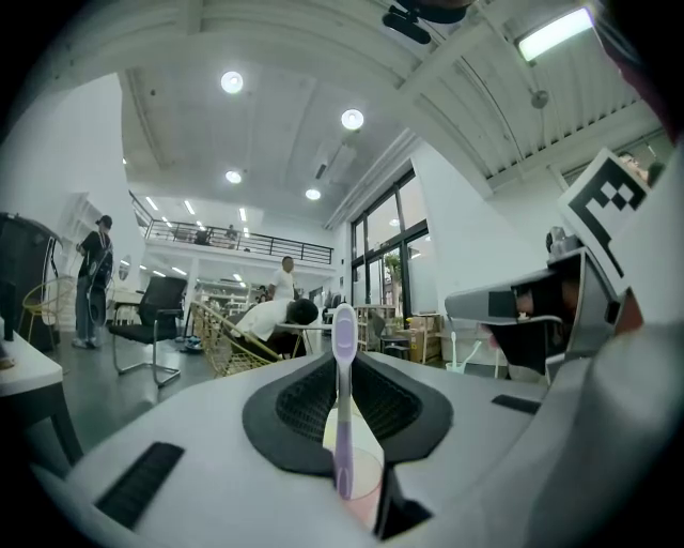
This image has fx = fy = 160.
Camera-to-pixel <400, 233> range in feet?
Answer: 12 ft.
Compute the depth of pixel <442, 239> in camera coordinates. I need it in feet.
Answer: 8 ft.
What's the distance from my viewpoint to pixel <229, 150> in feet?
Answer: 11 ft.
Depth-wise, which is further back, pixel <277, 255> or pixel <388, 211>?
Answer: Pixel <277, 255>.
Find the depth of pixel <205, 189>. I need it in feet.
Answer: 14 ft.
